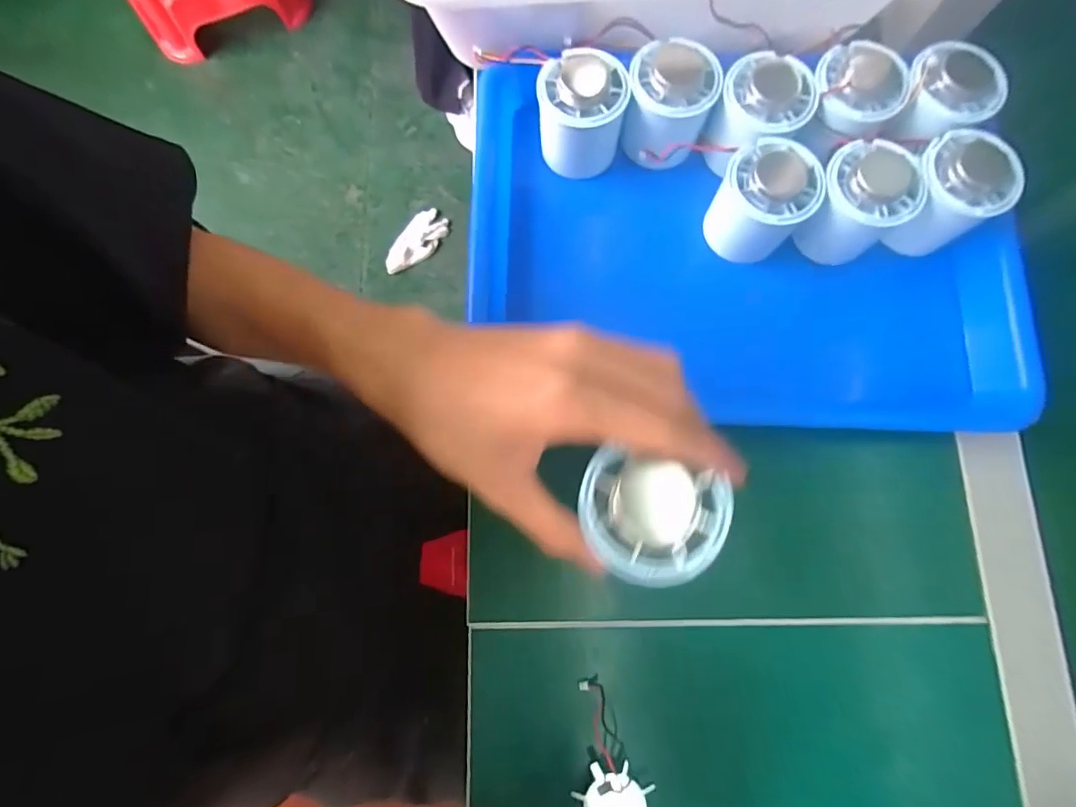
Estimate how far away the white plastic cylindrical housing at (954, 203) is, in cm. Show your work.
Endpoints: (981, 129), (918, 257)
Actual span ≈ 8.7 cm
Span in the image = √((981 − 918)² + (257 − 129)²) = 143 px
Focal length ≈ 510 px
Distance = focal length × actual span / span in the image = 510 × 8.7 / 143 = 31.0 cm
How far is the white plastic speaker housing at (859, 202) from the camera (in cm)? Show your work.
Endpoints: (890, 142), (828, 266)
Actual span ≈ 8.5 cm
Span in the image = √((890 − 828)² + (266 − 142)²) = 139 px
Distance = focal length × actual span / span in the image = 510 × 8.5 / 139 = 31.2 cm
